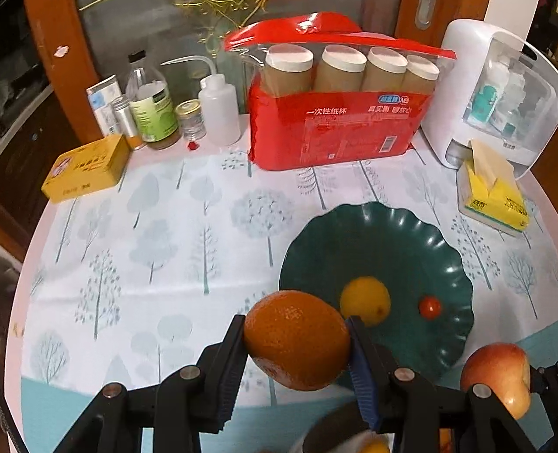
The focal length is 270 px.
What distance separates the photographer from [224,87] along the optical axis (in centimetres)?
38.1

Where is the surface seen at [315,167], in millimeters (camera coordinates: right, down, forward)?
(57, -94, 419)

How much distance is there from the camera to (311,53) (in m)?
0.264

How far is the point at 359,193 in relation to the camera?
388mm

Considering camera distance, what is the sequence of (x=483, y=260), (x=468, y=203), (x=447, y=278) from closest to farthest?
1. (x=447, y=278)
2. (x=483, y=260)
3. (x=468, y=203)

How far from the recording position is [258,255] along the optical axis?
32.9cm

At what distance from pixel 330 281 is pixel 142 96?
414 millimetres

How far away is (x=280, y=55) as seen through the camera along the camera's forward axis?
0.254m

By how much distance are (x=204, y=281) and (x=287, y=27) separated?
317 millimetres

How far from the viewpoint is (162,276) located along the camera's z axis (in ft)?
1.030

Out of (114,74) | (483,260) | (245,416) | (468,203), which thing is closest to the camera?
(245,416)

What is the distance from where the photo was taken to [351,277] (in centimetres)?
30.4

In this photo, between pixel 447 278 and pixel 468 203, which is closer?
pixel 447 278

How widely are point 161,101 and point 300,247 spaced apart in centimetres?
34.0

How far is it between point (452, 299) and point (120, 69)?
68.4 cm

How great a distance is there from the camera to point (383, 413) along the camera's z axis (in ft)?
0.182

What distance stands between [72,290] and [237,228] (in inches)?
10.53

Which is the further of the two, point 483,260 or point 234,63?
point 234,63

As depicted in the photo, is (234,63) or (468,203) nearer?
(468,203)

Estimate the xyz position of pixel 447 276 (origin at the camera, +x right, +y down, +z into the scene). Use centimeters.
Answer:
(21.6, 6.0, 29.1)

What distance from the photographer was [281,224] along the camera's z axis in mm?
356

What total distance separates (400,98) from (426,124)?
0.575 feet

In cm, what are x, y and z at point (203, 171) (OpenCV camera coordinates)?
(-12.3, -9.2, 42.1)
